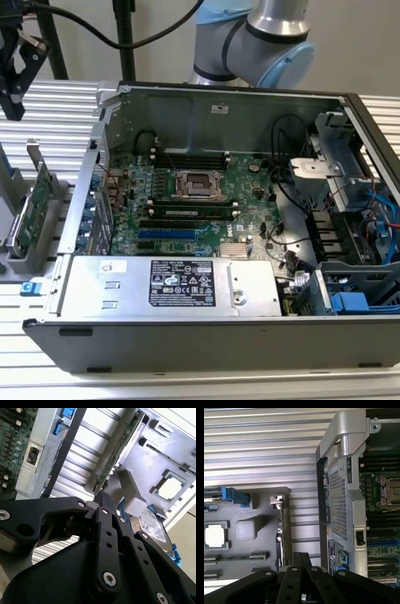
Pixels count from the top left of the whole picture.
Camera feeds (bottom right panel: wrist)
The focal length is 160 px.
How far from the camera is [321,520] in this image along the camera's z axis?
36.5cm

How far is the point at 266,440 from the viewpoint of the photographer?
1.223 feet

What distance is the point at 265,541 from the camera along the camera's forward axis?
368 millimetres

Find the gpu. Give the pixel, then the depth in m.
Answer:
(280,532), 0.302 m

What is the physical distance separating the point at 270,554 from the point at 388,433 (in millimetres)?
326

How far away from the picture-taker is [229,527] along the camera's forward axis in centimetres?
35.9

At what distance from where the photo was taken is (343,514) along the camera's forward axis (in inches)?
10.01

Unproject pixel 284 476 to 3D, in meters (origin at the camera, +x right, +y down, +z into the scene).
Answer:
(-0.042, -0.069, 0.377)

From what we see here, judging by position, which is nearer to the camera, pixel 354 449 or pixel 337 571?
pixel 337 571

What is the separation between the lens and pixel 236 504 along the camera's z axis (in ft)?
1.05

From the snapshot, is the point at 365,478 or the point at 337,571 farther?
the point at 365,478

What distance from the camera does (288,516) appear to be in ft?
1.23

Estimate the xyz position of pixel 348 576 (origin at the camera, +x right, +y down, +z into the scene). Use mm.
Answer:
(30, 45, 105)

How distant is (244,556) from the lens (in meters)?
0.36

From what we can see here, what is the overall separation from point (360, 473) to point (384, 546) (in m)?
0.17

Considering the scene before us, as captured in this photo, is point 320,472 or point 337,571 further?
point 320,472

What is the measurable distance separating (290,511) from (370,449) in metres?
0.22

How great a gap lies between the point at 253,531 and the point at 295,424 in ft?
0.91
